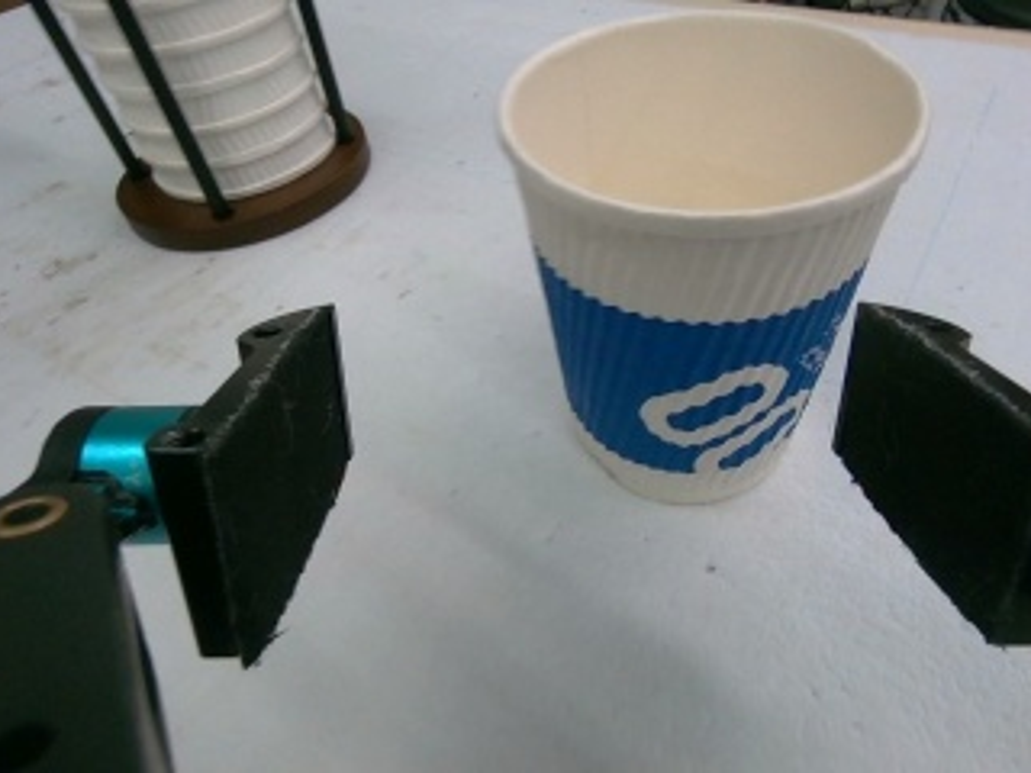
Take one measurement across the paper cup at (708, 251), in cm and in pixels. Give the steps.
Real size ≈ 6.2 cm
Edge pixels: (545, 293), (888, 205)
Size in the image = √((888 − 545)² + (293 − 205)²) = 354 px
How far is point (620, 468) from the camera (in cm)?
17.2
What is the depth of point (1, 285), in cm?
27.3
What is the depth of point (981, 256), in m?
0.227
